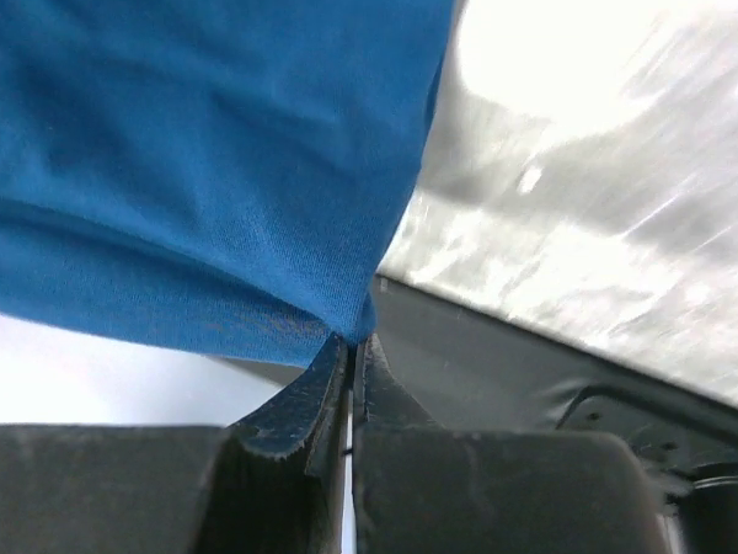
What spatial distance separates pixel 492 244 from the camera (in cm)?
22.9

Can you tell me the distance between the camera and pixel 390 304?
268mm

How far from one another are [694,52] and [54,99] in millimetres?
257

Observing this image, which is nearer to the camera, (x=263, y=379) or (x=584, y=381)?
(x=584, y=381)

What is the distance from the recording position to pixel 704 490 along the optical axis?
0.780 feet

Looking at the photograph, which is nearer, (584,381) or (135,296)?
(135,296)

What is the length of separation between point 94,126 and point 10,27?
2.56 inches

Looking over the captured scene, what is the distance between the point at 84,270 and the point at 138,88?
8.9 centimetres

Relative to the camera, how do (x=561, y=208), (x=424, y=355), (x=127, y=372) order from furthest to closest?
1. (x=127, y=372)
2. (x=424, y=355)
3. (x=561, y=208)

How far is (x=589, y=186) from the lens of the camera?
200 mm

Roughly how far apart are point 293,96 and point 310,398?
153 millimetres

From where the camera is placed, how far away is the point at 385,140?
204mm

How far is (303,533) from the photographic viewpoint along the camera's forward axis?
6.0 centimetres

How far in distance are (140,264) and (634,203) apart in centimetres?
19.2

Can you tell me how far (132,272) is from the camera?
0.550 feet

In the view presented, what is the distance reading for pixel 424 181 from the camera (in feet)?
0.732

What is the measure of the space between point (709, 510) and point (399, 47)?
25.8 centimetres

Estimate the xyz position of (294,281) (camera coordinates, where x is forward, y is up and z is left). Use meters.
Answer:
(0.142, -0.001, 0.022)

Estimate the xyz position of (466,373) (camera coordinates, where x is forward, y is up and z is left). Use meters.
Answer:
(0.277, -0.055, -0.056)

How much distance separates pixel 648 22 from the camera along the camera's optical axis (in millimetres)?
164

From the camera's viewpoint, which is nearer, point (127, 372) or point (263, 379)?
point (263, 379)

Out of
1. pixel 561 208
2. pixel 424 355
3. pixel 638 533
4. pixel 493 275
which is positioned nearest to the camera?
pixel 638 533

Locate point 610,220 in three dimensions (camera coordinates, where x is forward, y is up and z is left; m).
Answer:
(0.204, 0.024, -0.103)
